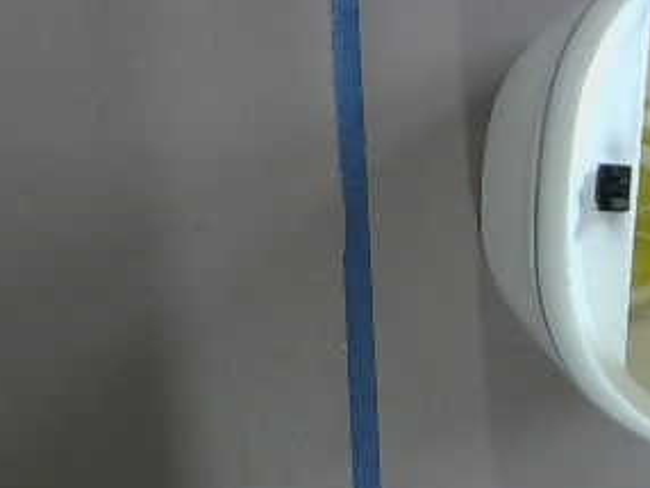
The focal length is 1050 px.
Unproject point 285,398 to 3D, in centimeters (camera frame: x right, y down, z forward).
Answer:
(-1.5, 5.8, 40.2)

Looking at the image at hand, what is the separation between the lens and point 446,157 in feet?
1.294

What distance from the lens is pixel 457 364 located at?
0.402 metres

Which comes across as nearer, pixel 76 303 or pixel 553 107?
pixel 553 107

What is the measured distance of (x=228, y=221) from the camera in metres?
0.395

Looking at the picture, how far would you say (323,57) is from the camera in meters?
0.390

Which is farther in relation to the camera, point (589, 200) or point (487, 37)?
point (487, 37)

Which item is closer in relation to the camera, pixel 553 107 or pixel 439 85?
pixel 553 107

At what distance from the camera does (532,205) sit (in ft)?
0.889

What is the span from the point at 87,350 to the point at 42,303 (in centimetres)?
2.5

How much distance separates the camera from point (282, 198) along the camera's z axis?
0.395 meters

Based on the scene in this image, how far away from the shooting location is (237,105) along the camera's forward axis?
1.284ft

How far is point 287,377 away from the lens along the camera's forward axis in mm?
401

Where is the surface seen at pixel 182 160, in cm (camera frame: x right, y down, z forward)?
(-5.4, -3.2, 39.3)

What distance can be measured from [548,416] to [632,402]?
0.143m

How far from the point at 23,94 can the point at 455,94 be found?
0.163 m

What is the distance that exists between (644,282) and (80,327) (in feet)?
0.685

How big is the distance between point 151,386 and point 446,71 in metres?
0.163

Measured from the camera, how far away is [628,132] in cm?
26.5

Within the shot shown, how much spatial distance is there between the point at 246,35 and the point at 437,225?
0.101m

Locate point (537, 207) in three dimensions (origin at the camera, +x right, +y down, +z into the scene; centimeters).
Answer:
(5.3, -0.9, 26.8)
